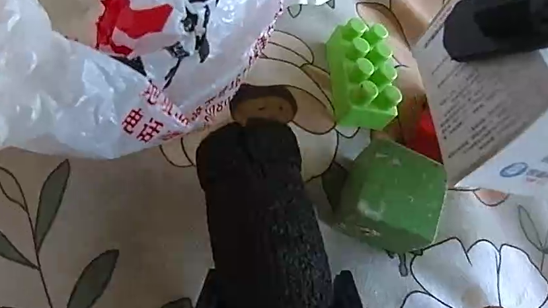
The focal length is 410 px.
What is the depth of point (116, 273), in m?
0.120
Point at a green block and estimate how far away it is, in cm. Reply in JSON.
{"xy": [361, 62], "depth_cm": 15.0}
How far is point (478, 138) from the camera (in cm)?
9.5
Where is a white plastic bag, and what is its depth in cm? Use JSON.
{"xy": [82, 18], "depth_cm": 9.5}
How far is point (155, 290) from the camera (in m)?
0.121
